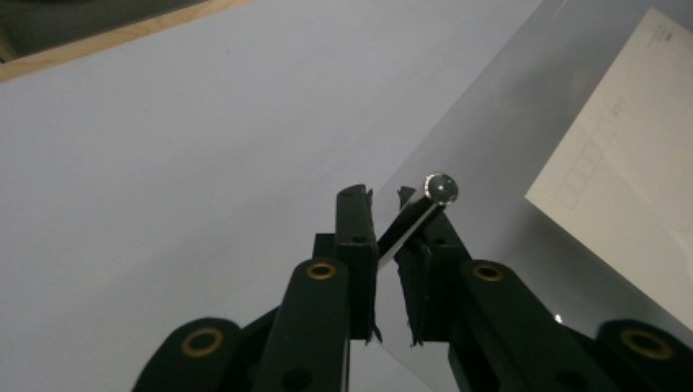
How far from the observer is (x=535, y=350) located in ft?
0.173

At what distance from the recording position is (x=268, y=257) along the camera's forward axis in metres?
0.199

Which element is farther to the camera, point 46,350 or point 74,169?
point 74,169

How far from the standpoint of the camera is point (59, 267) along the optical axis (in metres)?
0.188

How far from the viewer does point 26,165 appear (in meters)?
0.220

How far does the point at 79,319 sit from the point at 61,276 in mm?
28

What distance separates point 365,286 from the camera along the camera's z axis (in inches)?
3.15

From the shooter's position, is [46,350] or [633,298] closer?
[46,350]

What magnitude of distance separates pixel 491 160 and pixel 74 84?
0.309 m

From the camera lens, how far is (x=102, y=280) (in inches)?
7.31

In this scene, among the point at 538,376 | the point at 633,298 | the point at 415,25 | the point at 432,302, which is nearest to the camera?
the point at 538,376

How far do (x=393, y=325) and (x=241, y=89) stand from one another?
20.1cm

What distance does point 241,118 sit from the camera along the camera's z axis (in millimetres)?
253

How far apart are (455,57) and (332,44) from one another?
0.107 m

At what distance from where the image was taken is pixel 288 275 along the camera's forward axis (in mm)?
193

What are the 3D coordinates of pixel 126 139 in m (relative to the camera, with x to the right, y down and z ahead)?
(-0.147, -0.037, 0.236)

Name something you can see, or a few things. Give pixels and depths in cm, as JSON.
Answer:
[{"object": "small round stud", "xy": [440, 188], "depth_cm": 7.9}]

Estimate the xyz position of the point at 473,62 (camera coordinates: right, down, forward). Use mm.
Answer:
(111, -115, 305)
